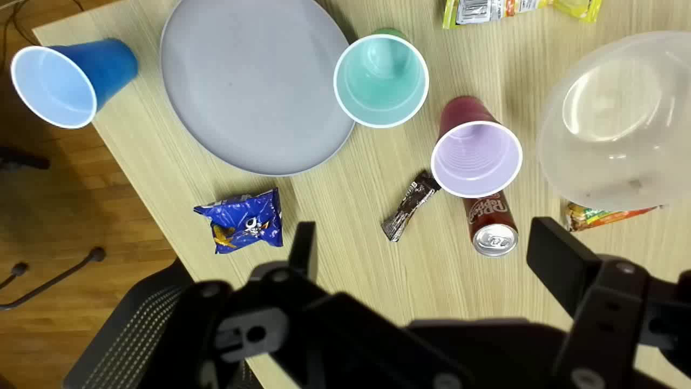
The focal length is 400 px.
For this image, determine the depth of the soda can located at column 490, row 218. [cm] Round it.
Approximately 45 cm.

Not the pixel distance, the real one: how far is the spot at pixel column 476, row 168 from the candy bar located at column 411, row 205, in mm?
Somewhere around 138 mm.

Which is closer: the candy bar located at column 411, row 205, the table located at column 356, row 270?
Closer: the candy bar

